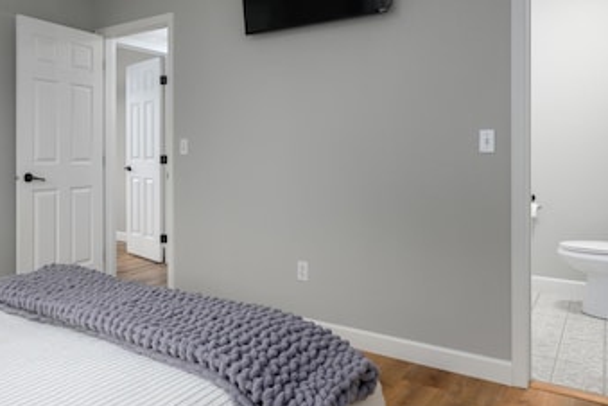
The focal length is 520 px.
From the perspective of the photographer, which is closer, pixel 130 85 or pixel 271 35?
pixel 271 35

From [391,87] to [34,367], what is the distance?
7.23 ft

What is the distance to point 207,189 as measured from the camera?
3.55 meters

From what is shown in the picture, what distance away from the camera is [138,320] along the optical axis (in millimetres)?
1486

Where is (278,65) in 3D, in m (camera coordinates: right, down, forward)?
(-0.17, -0.86, 3.16)

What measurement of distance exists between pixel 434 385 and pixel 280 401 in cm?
159

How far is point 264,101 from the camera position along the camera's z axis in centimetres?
325

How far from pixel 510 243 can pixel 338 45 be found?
4.51 ft

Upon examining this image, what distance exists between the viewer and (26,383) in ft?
3.91

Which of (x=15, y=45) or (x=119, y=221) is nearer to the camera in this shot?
(x=15, y=45)

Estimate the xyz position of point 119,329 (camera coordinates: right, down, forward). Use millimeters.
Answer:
(-532, 357, 1459)

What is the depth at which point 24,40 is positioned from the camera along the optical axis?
3283 millimetres

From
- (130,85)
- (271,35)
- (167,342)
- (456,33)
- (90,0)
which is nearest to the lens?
(167,342)

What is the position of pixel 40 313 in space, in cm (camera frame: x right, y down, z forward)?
(-88, 36, 165)

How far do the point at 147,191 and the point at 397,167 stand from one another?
10.3 feet

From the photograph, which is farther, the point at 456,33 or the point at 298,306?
the point at 298,306

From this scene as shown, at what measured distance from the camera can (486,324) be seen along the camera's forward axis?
2723mm

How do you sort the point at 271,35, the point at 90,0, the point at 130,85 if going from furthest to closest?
1. the point at 130,85
2. the point at 90,0
3. the point at 271,35

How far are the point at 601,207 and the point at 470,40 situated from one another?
2.28 metres

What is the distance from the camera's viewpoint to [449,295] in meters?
2.81

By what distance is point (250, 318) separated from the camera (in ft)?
5.20

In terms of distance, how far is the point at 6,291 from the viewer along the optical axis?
1775 millimetres

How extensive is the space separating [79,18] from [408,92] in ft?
9.03
